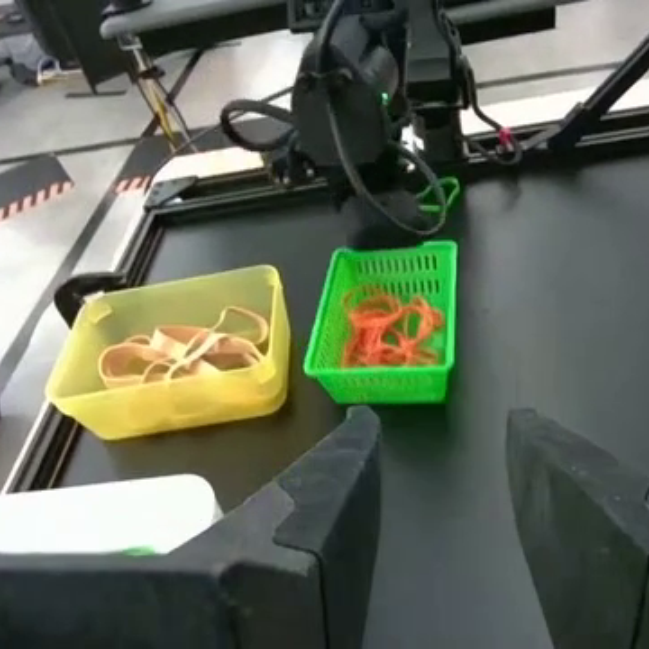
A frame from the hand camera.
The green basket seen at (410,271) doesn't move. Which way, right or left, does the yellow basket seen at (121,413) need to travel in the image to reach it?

right

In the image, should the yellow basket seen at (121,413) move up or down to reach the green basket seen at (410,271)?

up

